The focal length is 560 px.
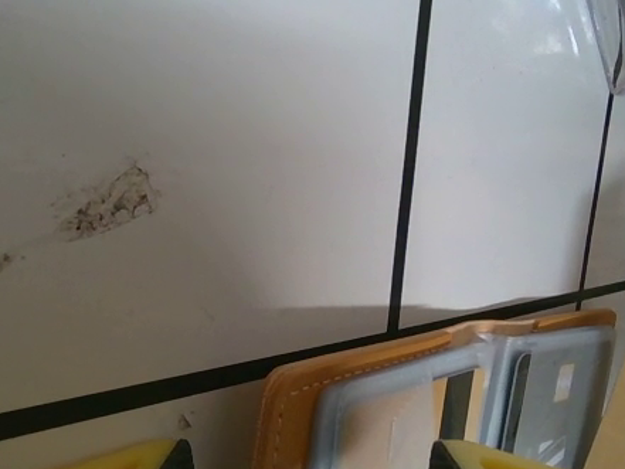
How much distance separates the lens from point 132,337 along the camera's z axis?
0.084 meters

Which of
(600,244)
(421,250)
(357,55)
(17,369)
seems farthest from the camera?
(600,244)

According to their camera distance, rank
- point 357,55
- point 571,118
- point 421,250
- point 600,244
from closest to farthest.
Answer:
1. point 357,55
2. point 421,250
3. point 571,118
4. point 600,244

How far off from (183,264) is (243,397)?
0.094ft

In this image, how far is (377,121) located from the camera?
11.3 cm

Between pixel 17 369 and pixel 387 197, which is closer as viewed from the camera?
pixel 17 369

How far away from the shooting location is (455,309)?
0.142 m

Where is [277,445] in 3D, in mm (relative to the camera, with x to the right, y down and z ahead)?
(-6, 34, 90)

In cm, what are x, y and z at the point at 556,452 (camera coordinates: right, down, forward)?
(7.5, 6.7, 16.9)

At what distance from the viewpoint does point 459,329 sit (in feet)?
0.449

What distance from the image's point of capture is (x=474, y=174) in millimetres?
138

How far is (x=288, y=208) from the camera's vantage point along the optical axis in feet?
0.330

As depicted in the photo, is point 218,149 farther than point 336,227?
No

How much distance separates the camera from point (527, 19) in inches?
5.67

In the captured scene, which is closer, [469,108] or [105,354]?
[105,354]

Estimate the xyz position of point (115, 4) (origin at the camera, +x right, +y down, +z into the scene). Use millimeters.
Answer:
(-26, -31, 76)

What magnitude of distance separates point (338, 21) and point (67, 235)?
0.197 ft

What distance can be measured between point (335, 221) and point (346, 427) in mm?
38

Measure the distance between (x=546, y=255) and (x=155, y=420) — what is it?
130 mm

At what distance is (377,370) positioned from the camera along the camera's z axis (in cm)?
10.4

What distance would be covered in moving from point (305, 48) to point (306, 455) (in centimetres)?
7.0

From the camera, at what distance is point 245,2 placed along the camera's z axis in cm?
8.9

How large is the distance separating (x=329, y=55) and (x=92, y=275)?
0.184 ft
